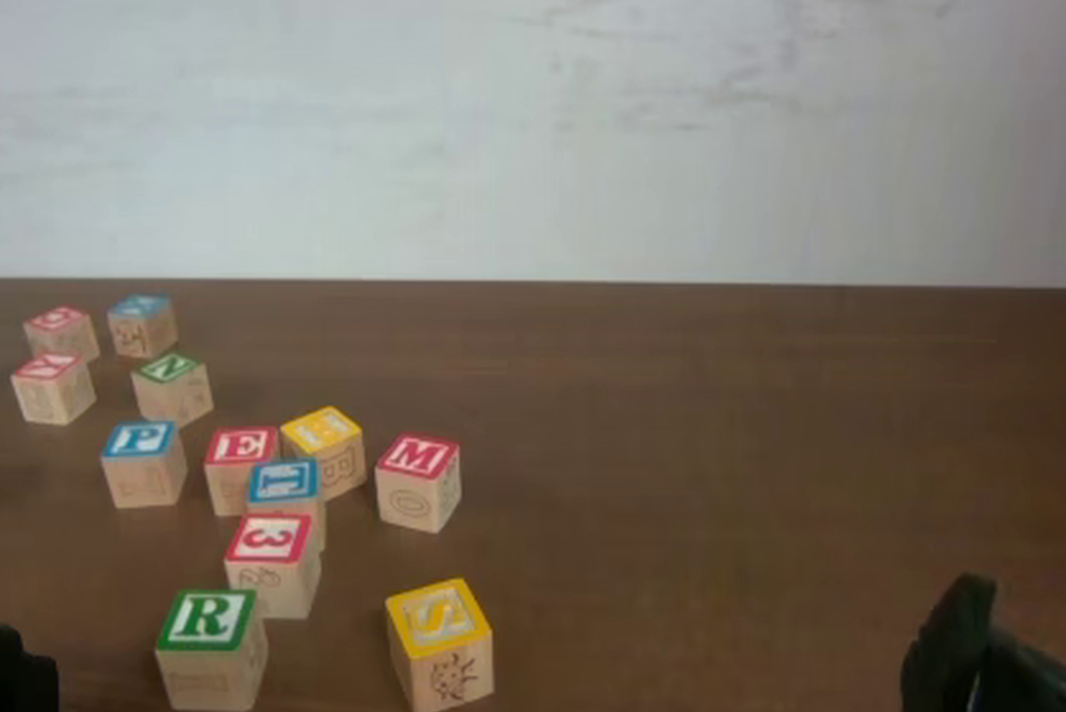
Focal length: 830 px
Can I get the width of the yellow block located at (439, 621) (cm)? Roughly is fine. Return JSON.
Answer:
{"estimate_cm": 3}
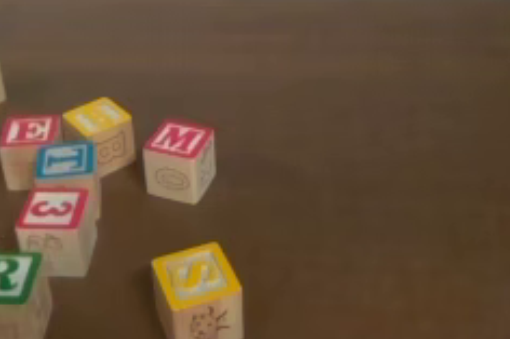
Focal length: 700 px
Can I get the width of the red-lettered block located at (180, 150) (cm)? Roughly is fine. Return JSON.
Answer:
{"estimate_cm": 4}
